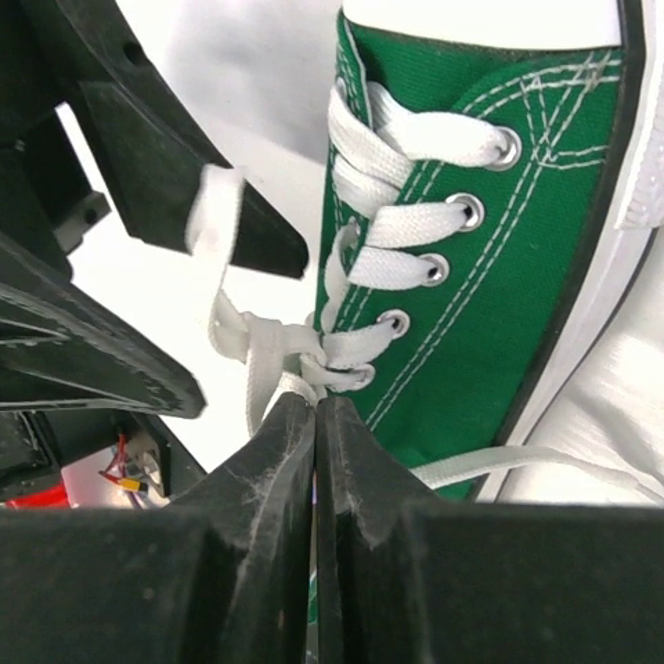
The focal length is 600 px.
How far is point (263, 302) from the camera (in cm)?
30.3
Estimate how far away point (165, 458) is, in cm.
50.3
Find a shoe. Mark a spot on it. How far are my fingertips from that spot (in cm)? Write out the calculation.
Where the fingertips would meet: at (316, 403), depth ≈ 14.9 cm
Shoe: at (515, 104), depth ≈ 12.5 cm
Ahead = object depth - fingertip depth = 12.5 - 14.9 = -2.4 cm
Right of the fingertips ≈ 4.2 cm
Down from the fingertips ≈ -6.6 cm
Total distance = sqrt(ahead^2 + right^2 + down^2) = sqrt((-2.4)^2 + 4.2^2 + (-6.6)^2) = 8.2 cm
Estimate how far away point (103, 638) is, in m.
0.031
